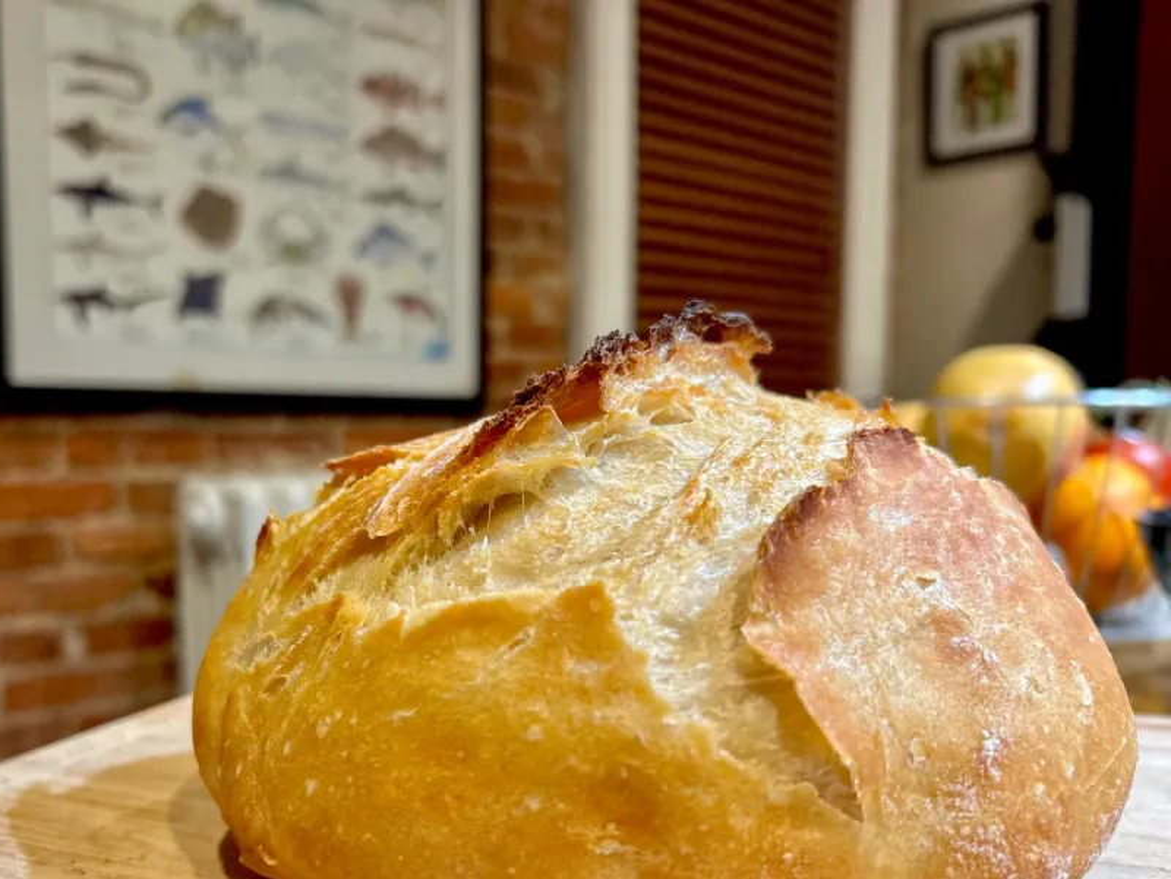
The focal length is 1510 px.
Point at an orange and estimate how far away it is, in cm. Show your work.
Pixel: (1102, 529)
Endpoints: (1098, 454), (1108, 607)
Apparent size = √((1108 - 1098)² + (607 - 454)²) = 153 px
Real size ≈ 6.4 cm
Depth = focal length · real size / apparent size = 1510 · 6.4 / 153 = 63.2 cm
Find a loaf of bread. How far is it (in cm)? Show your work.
Pixel: (671, 677)
Endpoints: (210, 655), (1124, 706)
Apparent size = √((1124 - 210)² + (706 - 655)²) = 915 px
Real size ≈ 25.2 cm
Depth = focal length · real size / apparent size = 1510 · 25.2 / 915 = 41.6 cm
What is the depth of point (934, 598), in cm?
41.8
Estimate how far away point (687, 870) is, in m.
0.399
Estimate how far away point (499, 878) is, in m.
0.408
